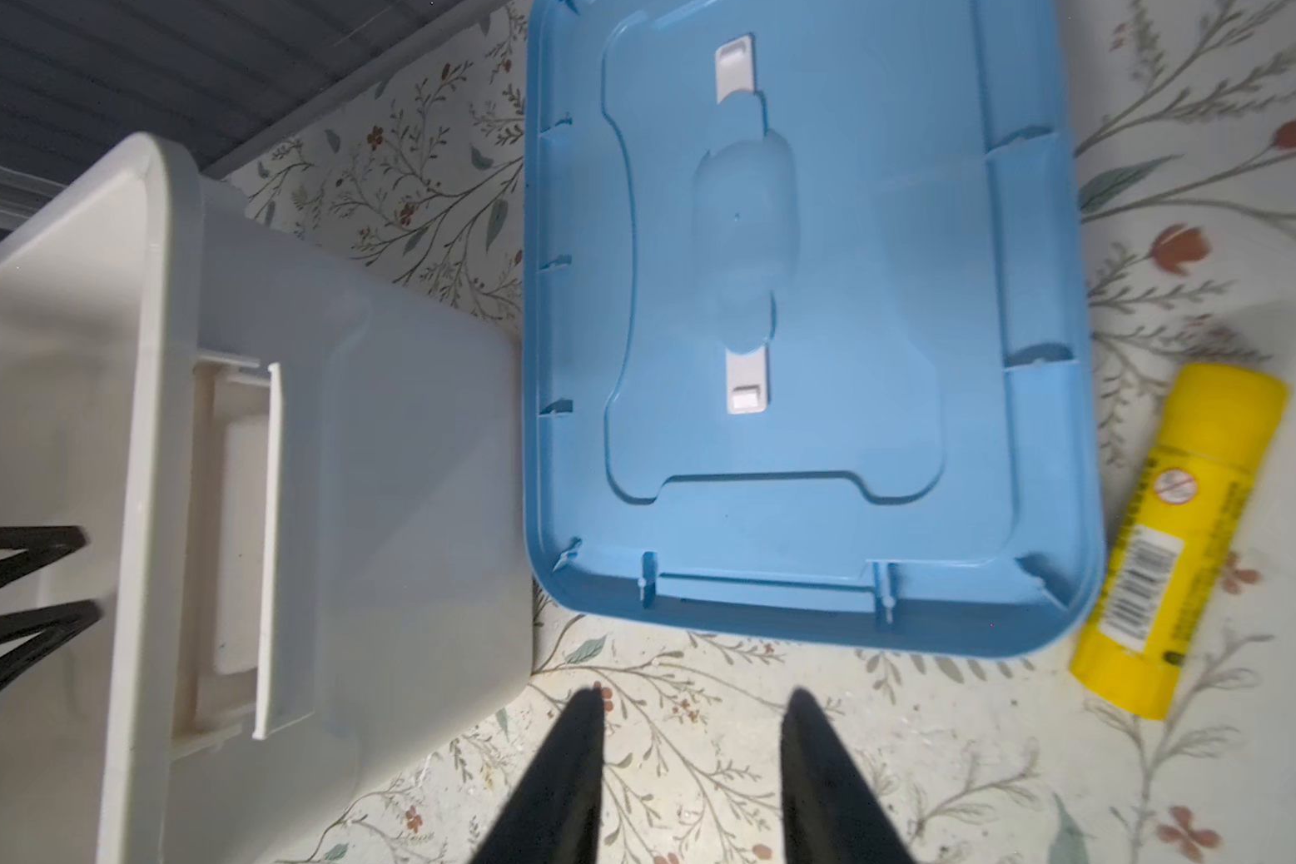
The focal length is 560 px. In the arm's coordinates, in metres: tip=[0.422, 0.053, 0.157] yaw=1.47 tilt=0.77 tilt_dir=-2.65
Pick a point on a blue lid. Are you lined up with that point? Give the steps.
Blue lid: pixel (806, 286)
Spot straight below the gripper: (859, 592)
Offset right in the image ≈ -0.015 m
Offset up in the image ≈ 0.117 m
Image right, in the arm's axes = (cos(yaw), sin(yaw)) = (cos(1.47), sin(1.47)) = (0.101, 0.995)
Image up, in the arm's axes = (-sin(yaw), cos(yaw)) = (-0.995, 0.101)
Move = offset right × image right + offset up × image up = -0.015 × (0.101, 0.995) + 0.117 × (-0.995, 0.101) = (-0.118, -0.003) m
Goal = tip + move = (0.422, 0.053) + (-0.118, -0.003) = (0.304, 0.050) m
Length of the move = √((-0.118)² + (-0.003)²) = 0.118 m
Lined up (within 0.02 m)? 0.118 ≥ 0.02, so no
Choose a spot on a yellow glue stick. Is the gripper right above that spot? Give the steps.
Yellow glue stick: pixel (1177, 536)
Spot straight below the gripper: (859, 592)
Offset right in the image ≈ 0.094 m
Offset up in the image ≈ 0.024 m
Image right, in the arm's axes = (cos(yaw), sin(yaw)) = (cos(1.47), sin(1.47)) = (0.101, 0.995)
Image up, in the arm's axes = (-sin(yaw), cos(yaw)) = (-0.995, 0.101)
Move = offset right × image right + offset up × image up = 0.094 × (0.101, 0.995) + 0.024 × (-0.995, 0.101) = (-0.014, 0.096) m
Goal = tip + move = (0.422, 0.053) + (-0.014, 0.096) = (0.408, 0.149) m
Length of the move = √((-0.014)² + 0.096²) = 0.097 m
Lined up (within 0.02 m)? 0.097 ≥ 0.02, so no
